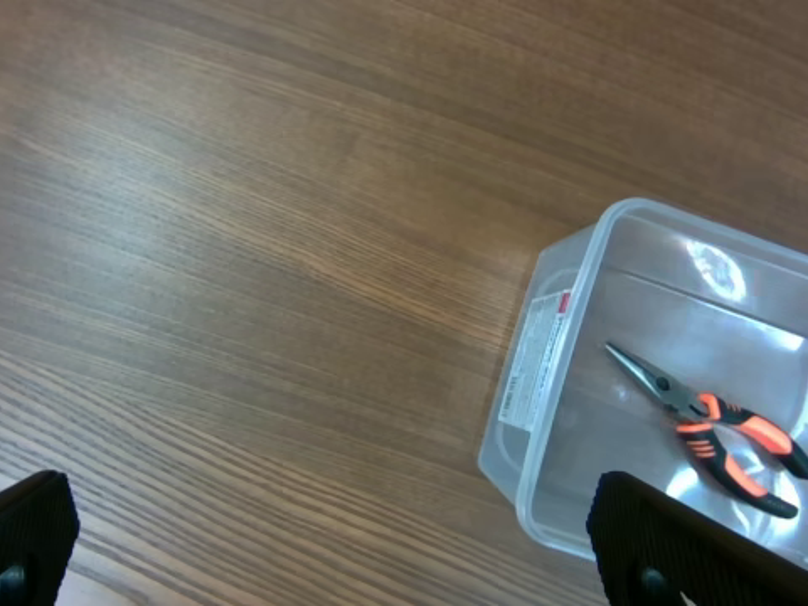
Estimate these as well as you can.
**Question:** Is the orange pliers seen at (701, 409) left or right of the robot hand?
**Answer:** right

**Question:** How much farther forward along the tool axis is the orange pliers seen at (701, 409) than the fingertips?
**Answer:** 23.2 cm

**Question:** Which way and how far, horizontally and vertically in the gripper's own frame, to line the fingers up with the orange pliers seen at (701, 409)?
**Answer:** right by 24.8 cm; down by 15.7 cm

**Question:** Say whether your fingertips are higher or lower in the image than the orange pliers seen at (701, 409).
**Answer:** lower

